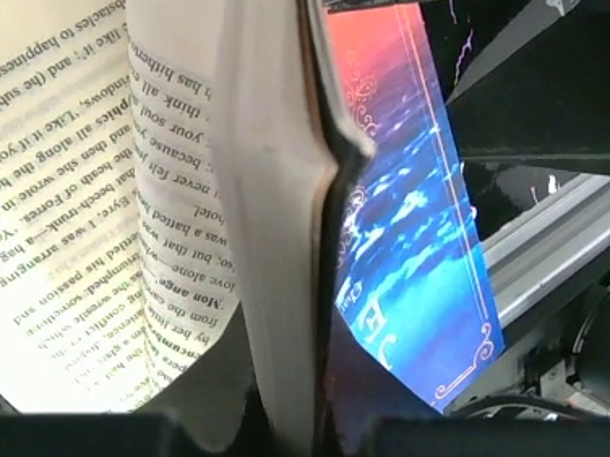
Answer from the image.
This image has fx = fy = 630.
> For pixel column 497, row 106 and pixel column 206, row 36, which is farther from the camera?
pixel column 497, row 106
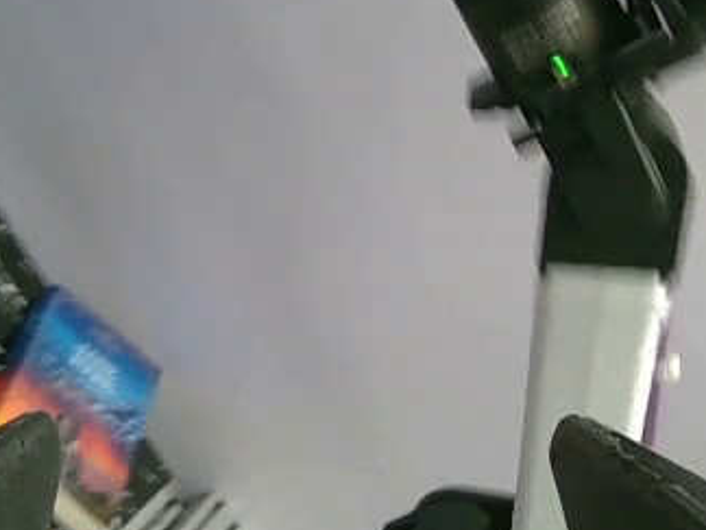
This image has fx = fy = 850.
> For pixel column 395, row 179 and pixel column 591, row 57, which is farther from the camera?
pixel column 395, row 179
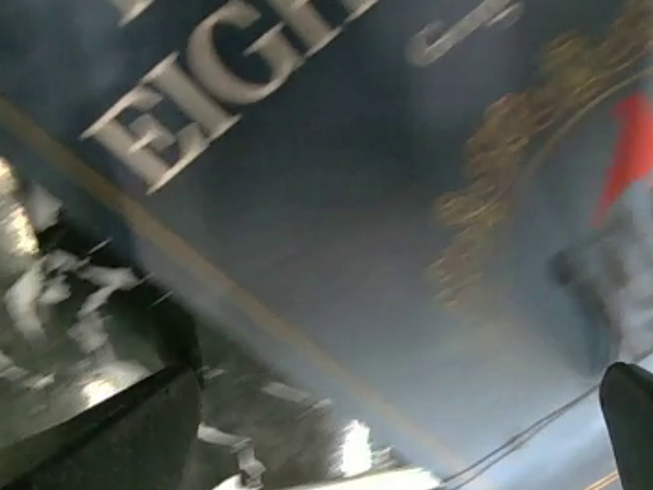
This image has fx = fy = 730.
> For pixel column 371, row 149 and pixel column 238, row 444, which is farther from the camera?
pixel column 238, row 444
